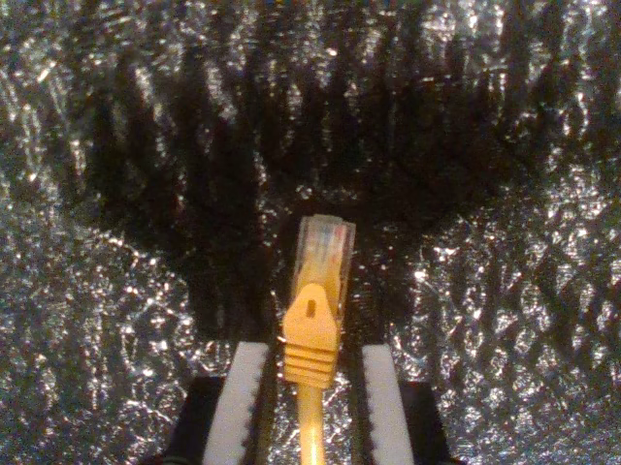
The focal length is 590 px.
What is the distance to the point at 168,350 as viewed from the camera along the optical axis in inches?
5.55

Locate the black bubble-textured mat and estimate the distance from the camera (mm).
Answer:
(116, 194), 124 mm

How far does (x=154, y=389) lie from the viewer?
0.478ft

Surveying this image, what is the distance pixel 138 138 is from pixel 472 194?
0.071 meters

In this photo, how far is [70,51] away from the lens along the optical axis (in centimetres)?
11.2

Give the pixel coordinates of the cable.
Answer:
(312,319)

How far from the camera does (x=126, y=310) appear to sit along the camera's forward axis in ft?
0.446

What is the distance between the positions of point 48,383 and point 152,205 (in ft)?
0.178

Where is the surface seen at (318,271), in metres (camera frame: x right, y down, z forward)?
(0.000, 0.009, 0.124)

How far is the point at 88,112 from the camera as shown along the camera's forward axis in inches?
4.58

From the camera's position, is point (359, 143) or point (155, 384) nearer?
point (359, 143)

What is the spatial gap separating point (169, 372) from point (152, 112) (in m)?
0.064

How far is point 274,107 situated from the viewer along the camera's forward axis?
118 millimetres

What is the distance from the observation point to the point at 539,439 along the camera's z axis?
0.533 ft

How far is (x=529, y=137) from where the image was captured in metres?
0.125

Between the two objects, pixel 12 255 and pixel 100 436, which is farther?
pixel 100 436

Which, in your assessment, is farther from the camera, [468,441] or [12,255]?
[468,441]

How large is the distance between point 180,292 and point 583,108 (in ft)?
0.313

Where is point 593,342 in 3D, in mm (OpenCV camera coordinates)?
(69, 28, 149)
